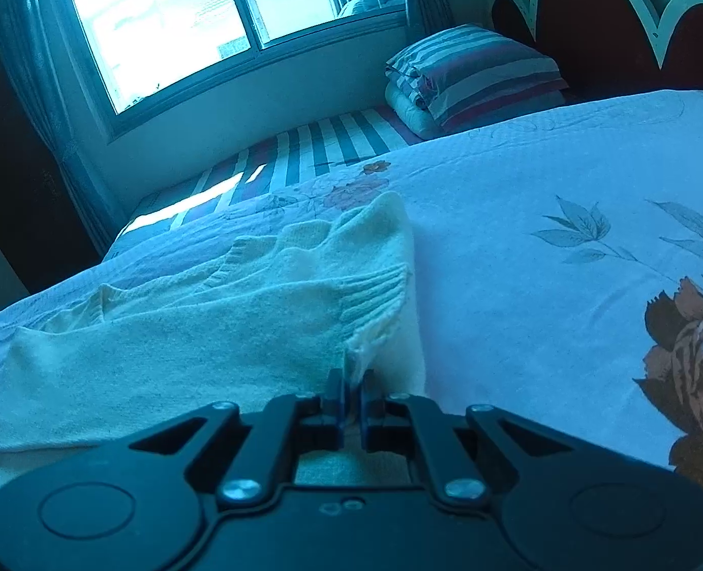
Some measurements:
| point x=375, y=295 z distance from camera | 18cm |
| point x=433, y=102 to point x=130, y=298 straight line | 109cm |
| extra depth of point x=524, y=69 over point x=547, y=439 | 89cm |
